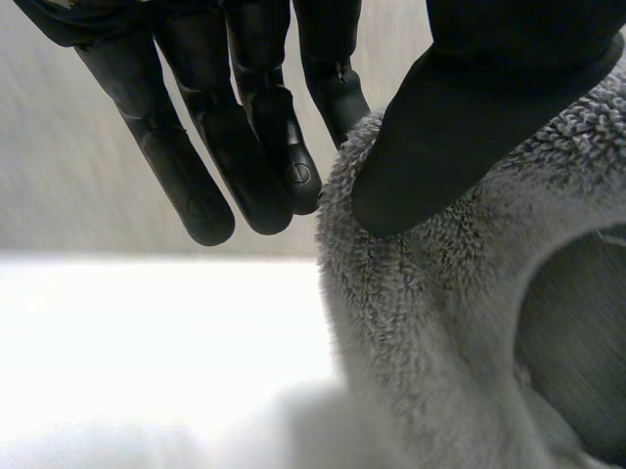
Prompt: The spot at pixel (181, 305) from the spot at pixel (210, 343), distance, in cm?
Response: roughly 9.6 cm

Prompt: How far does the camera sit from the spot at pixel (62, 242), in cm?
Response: Roughly 59.4 cm.

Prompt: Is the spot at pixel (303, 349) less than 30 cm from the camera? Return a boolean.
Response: False

